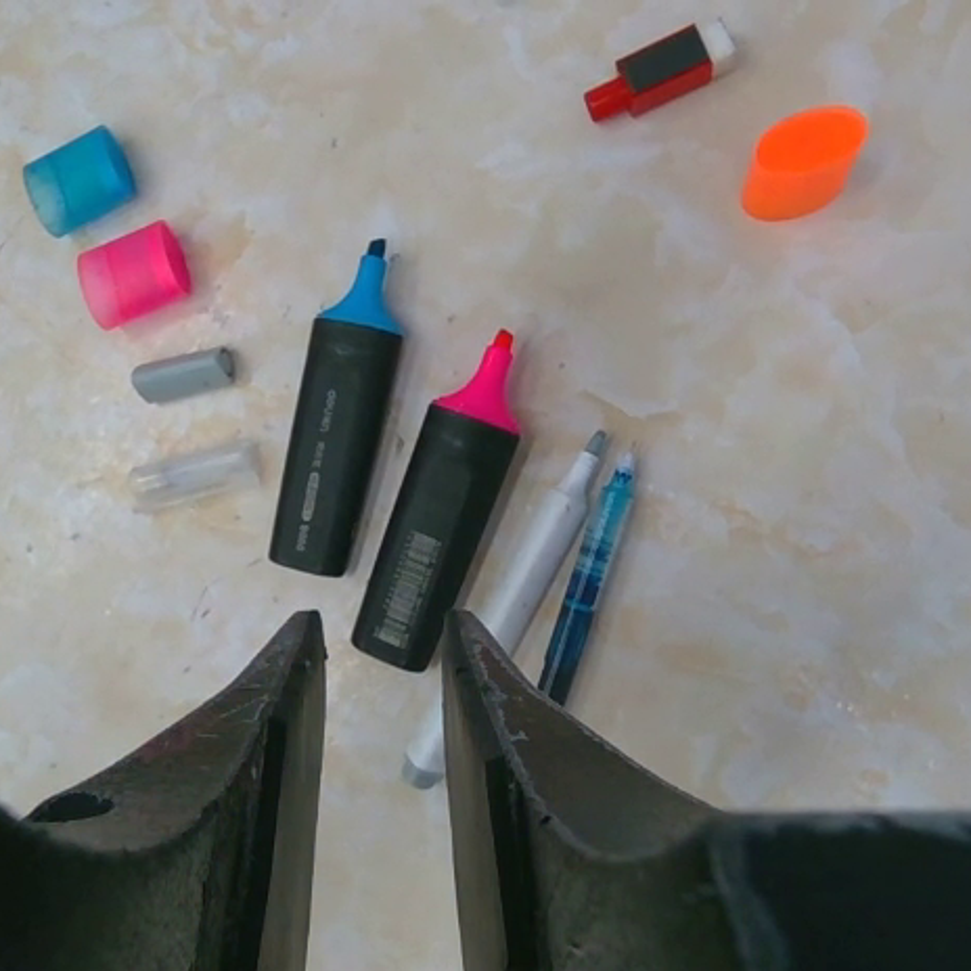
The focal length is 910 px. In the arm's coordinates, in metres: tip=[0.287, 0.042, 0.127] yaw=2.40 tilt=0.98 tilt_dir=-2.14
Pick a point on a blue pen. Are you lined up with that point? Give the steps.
Blue pen: pixel (572, 633)
Spot straight below the gripper: (491, 616)
Offset right in the picture ≈ 0.024 m
Offset up in the picture ≈ -0.004 m
Picture right, in the arm's axes = (cos(yaw), sin(yaw)) = (cos(2.40), sin(2.40)) = (-0.737, 0.675)
Picture up, in the arm's axes = (-sin(yaw), cos(yaw)) = (-0.675, -0.737)
Move = offset right × picture right + offset up × picture up = 0.024 × (-0.737, 0.675) + (-0.004) × (-0.675, -0.737) = (-0.015, 0.019) m
Goal = tip + move = (0.287, 0.042) + (-0.015, 0.019) = (0.272, 0.061) m
Length of the move = √((-0.015)² + 0.019²) = 0.024 m
Lined up (within 0.02 m)? 0.024 ≥ 0.02, so no
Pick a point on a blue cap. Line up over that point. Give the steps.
Blue cap: pixel (78, 178)
Spot straight below the gripper: (491, 616)
Offset right in the picture ≈ -0.131 m
Offset up in the picture ≈ 0.138 m
Picture right, in the arm's axes = (cos(yaw), sin(yaw)) = (cos(2.40), sin(2.40)) = (-0.737, 0.675)
Picture up, in the arm's axes = (-sin(yaw), cos(yaw)) = (-0.675, -0.737)
Move = offset right × picture right + offset up × picture up = -0.131 × (-0.737, 0.675) + 0.138 × (-0.675, -0.737) = (0.003, -0.190) m
Goal = tip + move = (0.287, 0.042) + (0.003, -0.190) = (0.290, -0.148) m
Length of the move = √(0.003² + (-0.190)²) = 0.190 m
Lined up before moving (within 0.02 m)? 0.190 ≥ 0.02, so no
